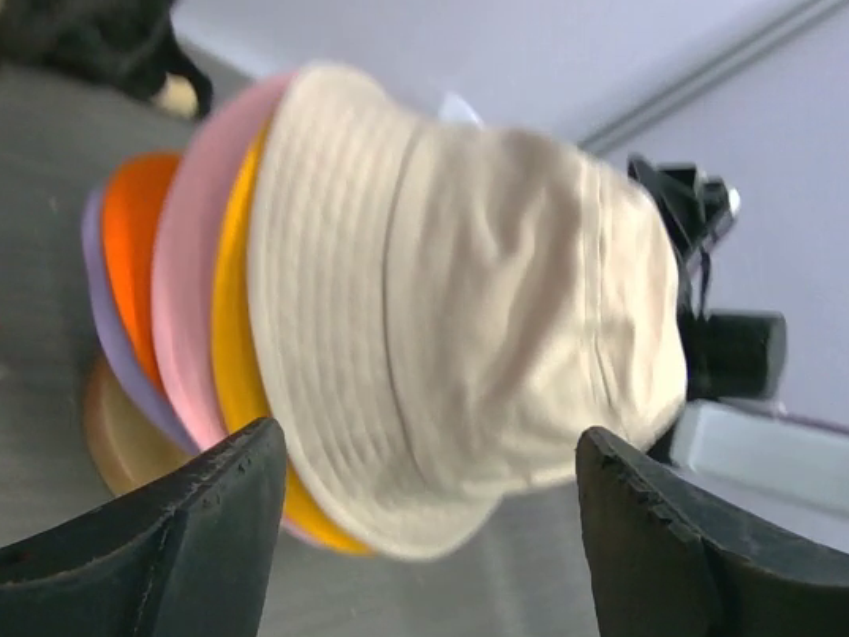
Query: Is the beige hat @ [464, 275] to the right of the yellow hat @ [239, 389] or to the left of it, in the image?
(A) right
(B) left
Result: A
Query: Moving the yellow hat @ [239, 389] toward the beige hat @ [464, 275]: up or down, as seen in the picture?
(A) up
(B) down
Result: A
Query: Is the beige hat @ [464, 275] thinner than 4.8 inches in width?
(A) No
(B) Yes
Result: A
